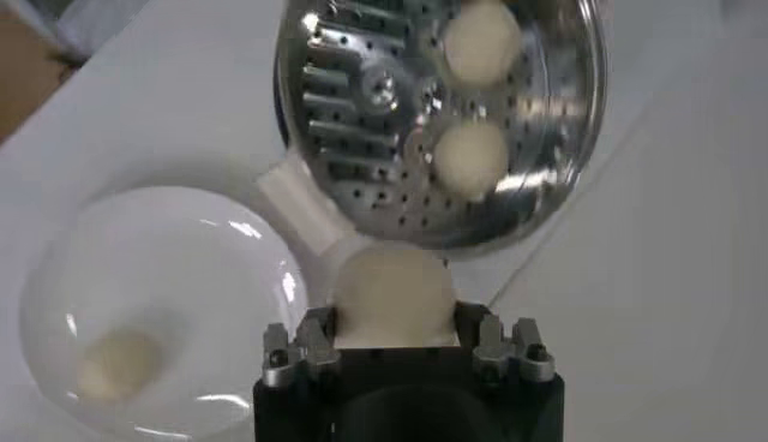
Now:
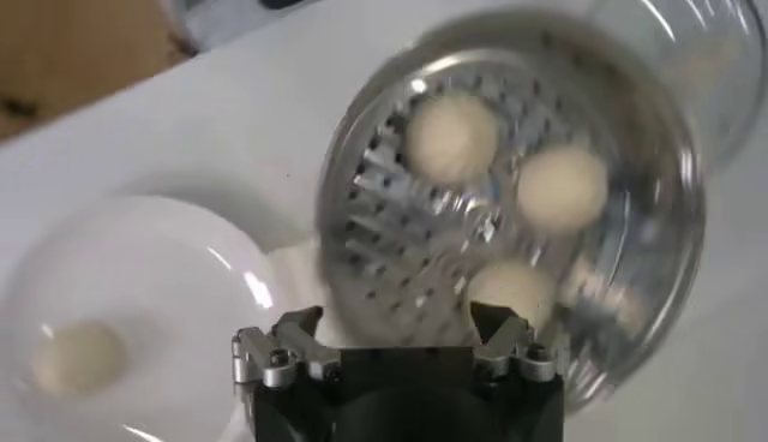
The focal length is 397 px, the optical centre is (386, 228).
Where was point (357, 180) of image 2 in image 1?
[307, 97]
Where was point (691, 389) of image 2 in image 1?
[642, 194]
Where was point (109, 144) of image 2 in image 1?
[58, 160]
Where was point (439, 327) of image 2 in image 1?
[423, 201]
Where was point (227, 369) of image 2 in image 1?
[256, 322]
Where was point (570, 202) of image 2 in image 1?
[492, 49]
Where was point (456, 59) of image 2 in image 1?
out of view
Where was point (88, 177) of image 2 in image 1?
[51, 198]
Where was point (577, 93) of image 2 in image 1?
out of view
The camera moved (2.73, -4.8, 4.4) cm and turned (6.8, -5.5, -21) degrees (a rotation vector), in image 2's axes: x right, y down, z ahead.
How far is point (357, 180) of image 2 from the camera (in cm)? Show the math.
In image 1: (307, 97)
Lens distortion: small
Without the rotation = (307, 97) rotated by (-6.8, 5.5, 21) degrees = (389, 136)
Parallax in y = 136 - 180 = -44 px
Pixels from centre = 136 - 228 = -92 px
Depth = (focal length · move down - pixels from centre · move ahead) / parallax = (397 · (-4.8) - (-92) · 4.4) / (-44) = (-1905.6 - (-404.8)) / (-44) = -1500.8 / (-44) = 34.1 cm
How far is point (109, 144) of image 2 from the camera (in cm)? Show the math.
In image 1: (58, 160)
Lens distortion: small
Without the rotation = (58, 160) rotated by (-6.8, 5.5, 21) degrees = (157, 114)
Parallax in x = 157 - 109 = 48 px
Pixels from centre = 157 - 386 = -229 px
Depth = (focal length · move right - pixels from centre · move ahead) / parallax = (397 · 2.73 - (-229) · 4.4) / 48 = (1083.81 - (-1007.6)) / 48 = 2091.41 / 48 = 43.6 cm
